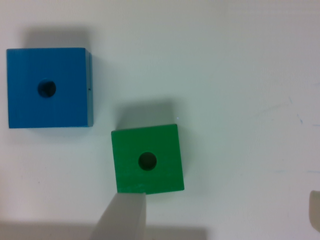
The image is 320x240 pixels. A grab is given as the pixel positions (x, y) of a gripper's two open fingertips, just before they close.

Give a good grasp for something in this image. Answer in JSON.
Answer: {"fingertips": [[49, 43], [66, 136]]}

